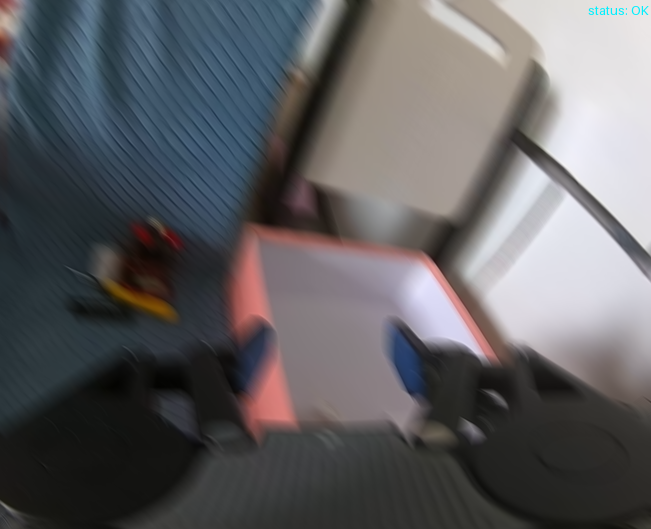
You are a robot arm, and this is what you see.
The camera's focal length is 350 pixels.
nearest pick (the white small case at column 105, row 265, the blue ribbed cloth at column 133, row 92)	blue ribbed cloth
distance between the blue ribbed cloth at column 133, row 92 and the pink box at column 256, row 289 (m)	0.260
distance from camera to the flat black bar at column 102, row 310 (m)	0.367
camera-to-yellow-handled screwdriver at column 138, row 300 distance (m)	0.397
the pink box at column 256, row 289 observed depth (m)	0.373
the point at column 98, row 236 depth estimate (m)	0.402
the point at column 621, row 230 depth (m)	0.363
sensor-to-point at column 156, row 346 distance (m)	0.377
